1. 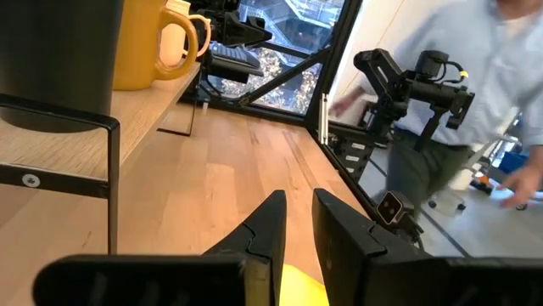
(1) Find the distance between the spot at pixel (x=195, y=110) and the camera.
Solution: 71.7 cm.
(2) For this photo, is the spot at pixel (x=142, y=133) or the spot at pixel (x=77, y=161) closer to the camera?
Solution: The closer one is the spot at pixel (x=77, y=161).
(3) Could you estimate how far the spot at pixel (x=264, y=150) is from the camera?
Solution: About 61.2 cm from the camera.
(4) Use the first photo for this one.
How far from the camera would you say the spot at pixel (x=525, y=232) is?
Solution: That's 249.1 cm.
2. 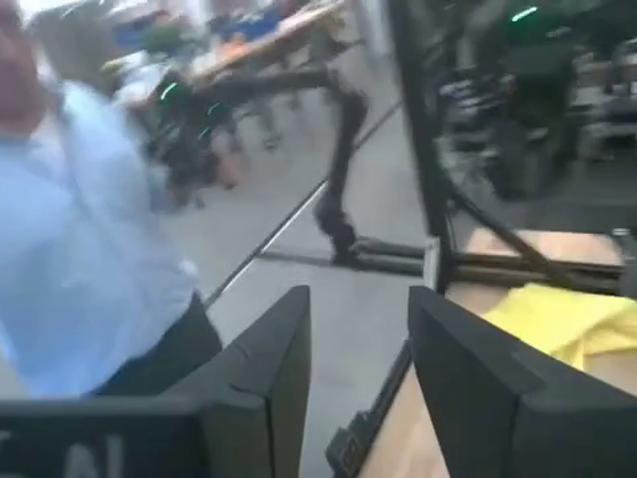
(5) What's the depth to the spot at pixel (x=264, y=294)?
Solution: 273.2 cm, roughly.
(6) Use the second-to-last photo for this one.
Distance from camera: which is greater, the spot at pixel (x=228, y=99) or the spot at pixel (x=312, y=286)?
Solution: The spot at pixel (x=228, y=99) sits farther back.
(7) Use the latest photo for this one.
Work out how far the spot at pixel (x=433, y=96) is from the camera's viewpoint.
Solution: I'd estimate 68.8 cm.
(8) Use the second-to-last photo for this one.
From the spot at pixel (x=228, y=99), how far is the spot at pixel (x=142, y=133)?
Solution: Roughly 60.1 cm in a straight line.
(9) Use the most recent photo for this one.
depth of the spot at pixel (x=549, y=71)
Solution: It's roughly 45.6 cm from the lens.
